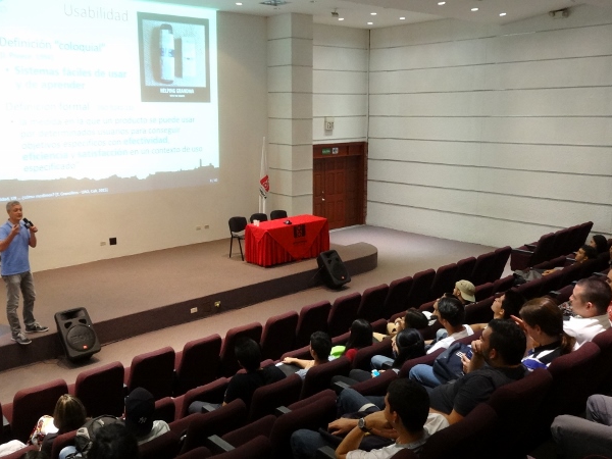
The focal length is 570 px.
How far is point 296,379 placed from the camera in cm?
352

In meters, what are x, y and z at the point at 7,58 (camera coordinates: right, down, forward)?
(-4.06, -2.32, 7.50)

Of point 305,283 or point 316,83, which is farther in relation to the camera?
point 316,83

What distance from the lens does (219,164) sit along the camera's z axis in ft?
33.9

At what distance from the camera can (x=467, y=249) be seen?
35.0 feet

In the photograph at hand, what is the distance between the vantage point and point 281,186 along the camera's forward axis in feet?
35.3

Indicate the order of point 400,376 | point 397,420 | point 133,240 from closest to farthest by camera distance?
point 397,420, point 400,376, point 133,240

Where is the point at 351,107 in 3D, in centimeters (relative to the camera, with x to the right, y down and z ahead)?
(96, -259, 1208)

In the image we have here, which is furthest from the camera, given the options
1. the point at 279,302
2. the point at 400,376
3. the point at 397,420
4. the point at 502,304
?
the point at 279,302

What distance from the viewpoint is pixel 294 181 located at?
10.5m

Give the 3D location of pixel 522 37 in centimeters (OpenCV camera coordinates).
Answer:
(368, -327, 979)

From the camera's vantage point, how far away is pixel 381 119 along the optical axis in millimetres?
12184

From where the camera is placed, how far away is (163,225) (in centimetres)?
971

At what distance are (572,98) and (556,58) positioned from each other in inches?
28.0

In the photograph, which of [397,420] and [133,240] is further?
[133,240]

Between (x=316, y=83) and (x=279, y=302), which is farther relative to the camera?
(x=316, y=83)

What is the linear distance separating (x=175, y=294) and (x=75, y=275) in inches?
75.8

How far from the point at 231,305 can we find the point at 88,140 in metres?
3.45

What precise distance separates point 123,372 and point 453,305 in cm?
249

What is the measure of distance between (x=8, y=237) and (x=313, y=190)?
23.7 ft

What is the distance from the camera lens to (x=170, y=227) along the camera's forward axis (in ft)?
32.2

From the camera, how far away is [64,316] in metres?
5.77

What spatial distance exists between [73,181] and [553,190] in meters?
7.85
